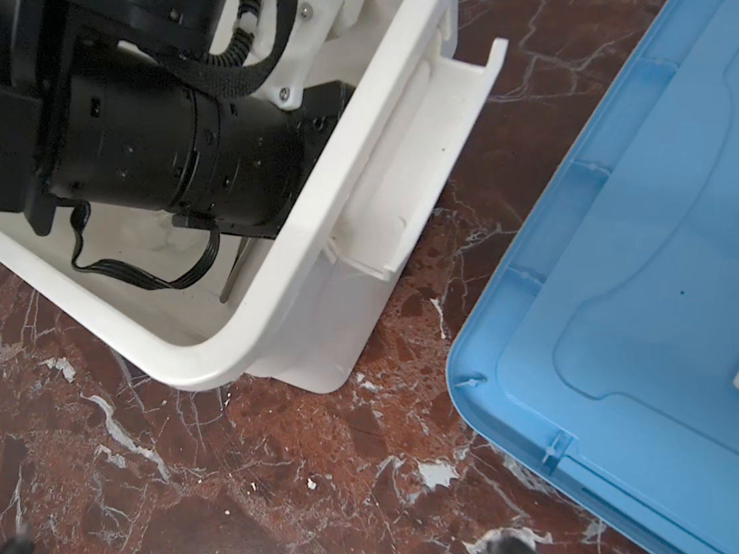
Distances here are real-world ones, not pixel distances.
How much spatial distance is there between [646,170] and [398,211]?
20.4 cm

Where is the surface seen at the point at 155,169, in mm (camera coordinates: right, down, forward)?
(-80, -38, 156)

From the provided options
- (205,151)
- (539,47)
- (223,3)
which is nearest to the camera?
(223,3)

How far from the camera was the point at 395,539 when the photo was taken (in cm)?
27.0

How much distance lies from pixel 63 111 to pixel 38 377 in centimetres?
36.4

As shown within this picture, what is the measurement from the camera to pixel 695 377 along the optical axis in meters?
0.27

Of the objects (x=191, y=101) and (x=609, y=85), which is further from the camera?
(x=609, y=85)

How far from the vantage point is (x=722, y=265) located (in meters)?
0.29

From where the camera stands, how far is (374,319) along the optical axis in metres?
0.31

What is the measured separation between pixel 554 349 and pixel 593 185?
0.10 meters

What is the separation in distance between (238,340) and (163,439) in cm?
23.6

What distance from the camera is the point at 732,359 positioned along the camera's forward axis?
0.27 meters

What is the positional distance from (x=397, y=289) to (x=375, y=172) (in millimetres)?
154

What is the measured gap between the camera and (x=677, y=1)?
0.34 m

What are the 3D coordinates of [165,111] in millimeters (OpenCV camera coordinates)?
(-75, -57, 154)

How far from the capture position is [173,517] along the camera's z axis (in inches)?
11.75

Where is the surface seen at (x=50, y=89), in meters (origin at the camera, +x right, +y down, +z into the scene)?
(-0.099, -0.055, 0.123)

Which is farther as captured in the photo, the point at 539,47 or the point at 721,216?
the point at 539,47

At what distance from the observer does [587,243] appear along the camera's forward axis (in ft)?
1.00

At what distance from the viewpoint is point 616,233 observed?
305 mm

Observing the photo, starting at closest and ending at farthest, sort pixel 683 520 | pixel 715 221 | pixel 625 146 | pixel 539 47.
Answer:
1. pixel 683 520
2. pixel 715 221
3. pixel 625 146
4. pixel 539 47

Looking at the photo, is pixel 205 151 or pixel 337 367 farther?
pixel 337 367

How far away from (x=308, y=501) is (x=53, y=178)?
237mm
